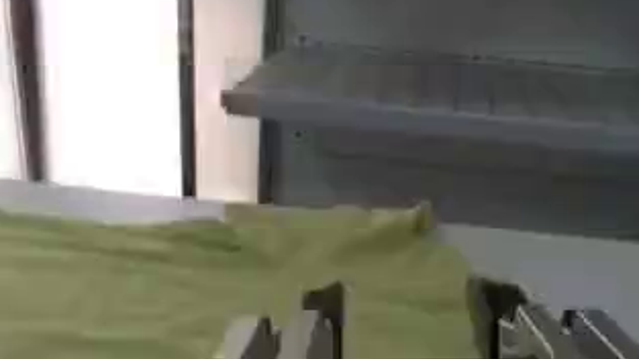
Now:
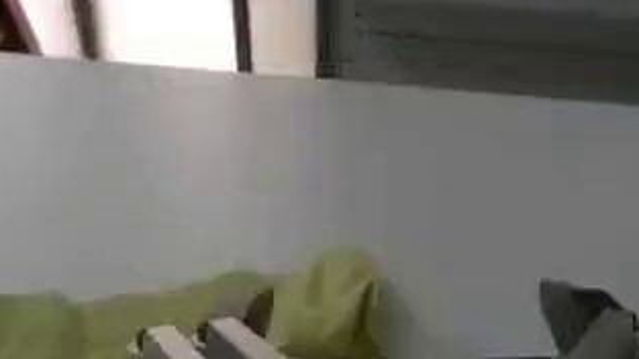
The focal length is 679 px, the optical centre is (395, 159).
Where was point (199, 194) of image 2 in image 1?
[151, 306]
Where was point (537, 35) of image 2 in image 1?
[467, 157]
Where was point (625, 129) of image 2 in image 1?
[516, 251]
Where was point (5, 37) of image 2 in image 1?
out of view
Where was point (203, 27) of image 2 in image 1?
[150, 142]
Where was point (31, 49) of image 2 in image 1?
out of view
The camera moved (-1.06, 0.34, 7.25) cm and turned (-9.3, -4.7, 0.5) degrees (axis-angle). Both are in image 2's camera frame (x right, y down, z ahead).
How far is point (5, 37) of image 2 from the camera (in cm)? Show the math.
Same point in image 1: out of view, so can't triangulate
Estimated depth ≈ 146.5 cm
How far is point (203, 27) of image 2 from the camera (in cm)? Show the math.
Same point in image 1: (150, 142)
Lens distortion: small
Without the rotation = (150, 142) rotated by (9.3, 4.7, -0.5) degrees = (207, 34)
Shift in y = 34 - 27 = 7 px, too small to triangulate
Estimated depth ≈ 168.7 cm
